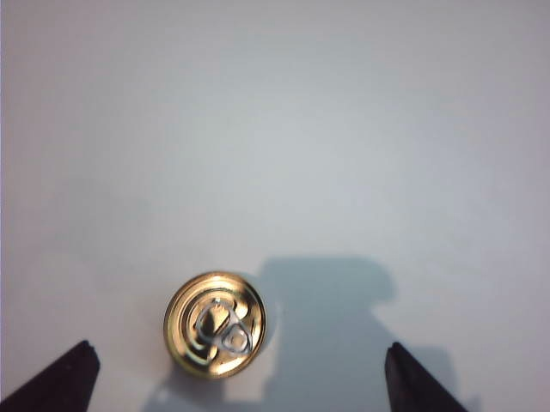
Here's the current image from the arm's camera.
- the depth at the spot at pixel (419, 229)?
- 10.4 inches.
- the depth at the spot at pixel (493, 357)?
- 9.4 inches.
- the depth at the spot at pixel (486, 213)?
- 10.5 inches.
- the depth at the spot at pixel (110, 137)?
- 11.2 inches.
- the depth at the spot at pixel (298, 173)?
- 10.9 inches.
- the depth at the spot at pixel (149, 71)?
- 11.9 inches.
